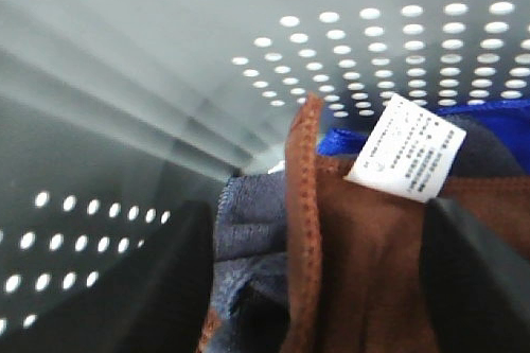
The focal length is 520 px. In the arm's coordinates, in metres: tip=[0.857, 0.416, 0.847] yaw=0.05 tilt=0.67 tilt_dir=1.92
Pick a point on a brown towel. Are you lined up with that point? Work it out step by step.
Brown towel: pixel (370, 272)
Spot straight below the gripper: (320, 238)
Gap right in the image ≈ 0.010 m
Gap up in the image ≈ -0.008 m
Image right, in the arm's axes = (cos(yaw), sin(yaw)) = (cos(0.05), sin(0.05)) = (0.999, 0.050)
Image up, in the arm's axes = (-sin(yaw), cos(yaw)) = (-0.050, 0.999)
Move = gap right × image right + gap up × image up = 0.010 × (0.999, 0.050) + (-0.008) × (-0.050, 0.999) = (0.010, -0.007) m
Goal = tip + move = (0.857, 0.416) + (0.010, -0.007) = (0.867, 0.409) m
Distance to move = √(0.010² + (-0.007)²) = 0.012 m
Lined up (within 0.02 m)? 0.012 < 0.02, so yes
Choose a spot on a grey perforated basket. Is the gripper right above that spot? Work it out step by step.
Grey perforated basket: pixel (138, 30)
Spot straight below the gripper: (320, 238)
Gap right in the image ≈ -0.043 m
Gap up in the image ≈ 0.049 m
Image right, in the arm's axes = (cos(yaw), sin(yaw)) = (cos(0.05), sin(0.05)) = (0.999, 0.050)
Image up, in the arm's axes = (-sin(yaw), cos(yaw)) = (-0.050, 0.999)
Move = gap right × image right + gap up × image up = -0.043 × (0.999, 0.050) + 0.049 × (-0.050, 0.999) = (-0.045, 0.047) m
Goal = tip + move = (0.857, 0.416) + (-0.045, 0.047) = (0.812, 0.463) m
Distance to move = √((-0.045)² + 0.047²) = 0.065 m
Lined up (within 0.02 m)? 0.065 ≥ 0.02, so no
